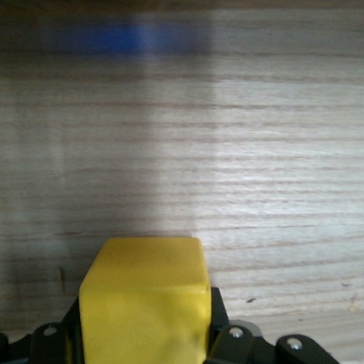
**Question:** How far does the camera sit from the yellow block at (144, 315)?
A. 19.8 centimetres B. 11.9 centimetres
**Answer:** B

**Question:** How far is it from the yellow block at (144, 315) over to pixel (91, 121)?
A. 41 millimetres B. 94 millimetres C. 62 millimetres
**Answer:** B

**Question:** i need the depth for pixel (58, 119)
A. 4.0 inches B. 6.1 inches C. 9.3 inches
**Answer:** B

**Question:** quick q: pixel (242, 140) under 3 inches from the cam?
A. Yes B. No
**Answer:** B

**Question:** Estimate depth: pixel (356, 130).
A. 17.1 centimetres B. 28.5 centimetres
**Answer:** A

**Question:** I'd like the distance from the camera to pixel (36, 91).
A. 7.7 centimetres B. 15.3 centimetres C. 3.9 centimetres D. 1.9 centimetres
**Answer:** B

